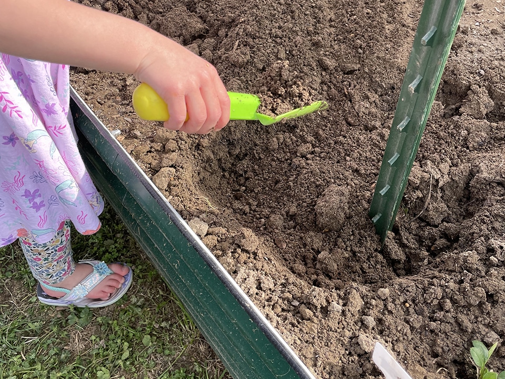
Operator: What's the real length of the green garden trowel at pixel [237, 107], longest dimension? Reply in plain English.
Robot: 200 mm or so.
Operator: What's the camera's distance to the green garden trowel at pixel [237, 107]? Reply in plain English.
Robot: The depth is 730 mm.
